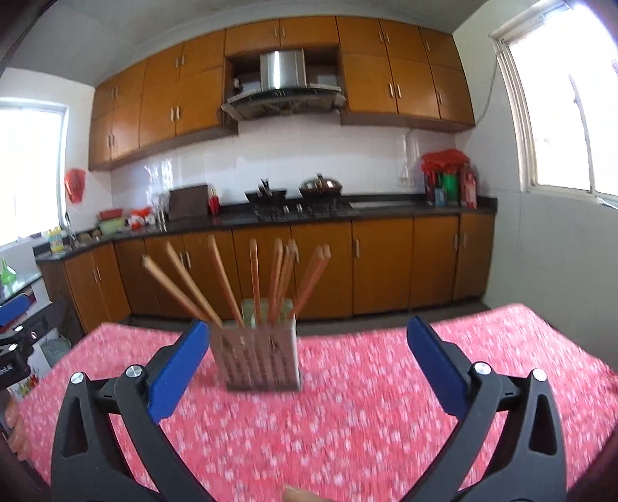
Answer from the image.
Give a pixel on the red flowered tablecloth, and its distance along the optical axis in m. (Use 'None' if it's out of view.)
=> (347, 416), 0.29 m
Which has more distance from the camera: the slotted utensil holder or the point at (347, 65)? Use a full sentence. (Use 'None' if it's out of view.)
=> Of the point at (347, 65) and the slotted utensil holder, the camera is farther from the point at (347, 65).
What's the z-distance of the point at (158, 211) from the camera? Use a full sentence.
=> The point at (158, 211) appears at a camera distance of 1.95 m.
Under 0.8 m from the camera, the point at (480, 114)? (Y/N)
=> N.
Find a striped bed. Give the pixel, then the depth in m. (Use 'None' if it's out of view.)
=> None
